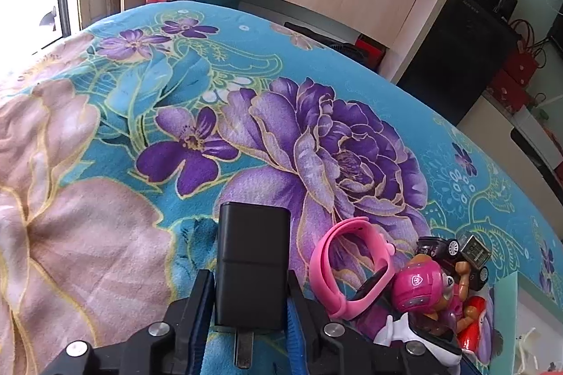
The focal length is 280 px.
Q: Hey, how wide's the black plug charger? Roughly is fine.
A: 3 cm
